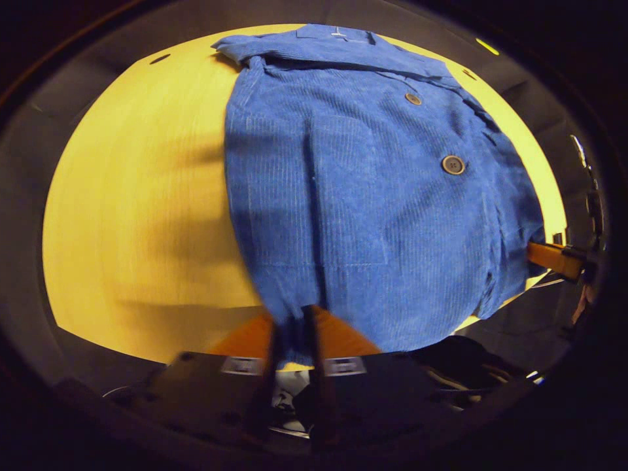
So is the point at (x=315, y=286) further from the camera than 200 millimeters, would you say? No.
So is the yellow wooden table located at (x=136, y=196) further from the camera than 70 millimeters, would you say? Yes.
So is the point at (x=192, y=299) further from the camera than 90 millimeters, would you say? Yes.
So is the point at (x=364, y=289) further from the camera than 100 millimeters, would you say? Yes.
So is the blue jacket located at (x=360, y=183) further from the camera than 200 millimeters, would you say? No.
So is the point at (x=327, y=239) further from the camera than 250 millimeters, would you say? No.
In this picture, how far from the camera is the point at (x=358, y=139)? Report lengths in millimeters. 152
